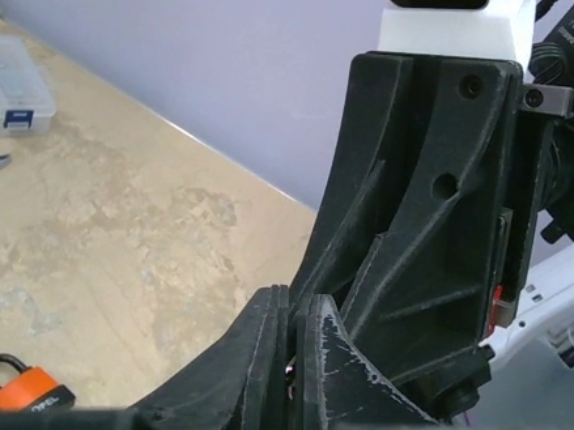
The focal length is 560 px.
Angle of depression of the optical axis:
37°
